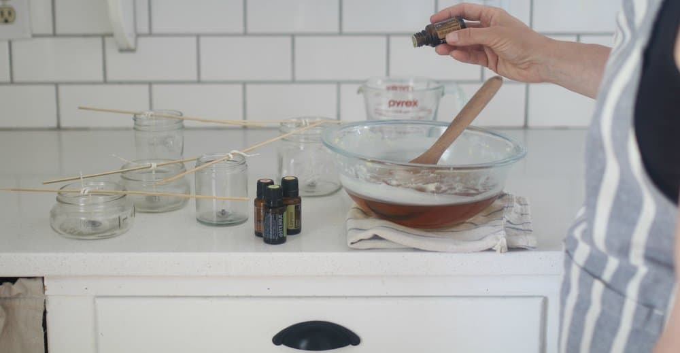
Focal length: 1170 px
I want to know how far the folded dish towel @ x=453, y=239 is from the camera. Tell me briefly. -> Roughly 1.40 metres.
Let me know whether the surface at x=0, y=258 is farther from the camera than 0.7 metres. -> yes
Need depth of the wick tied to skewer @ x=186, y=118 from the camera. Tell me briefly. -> The depth is 1.63 metres.
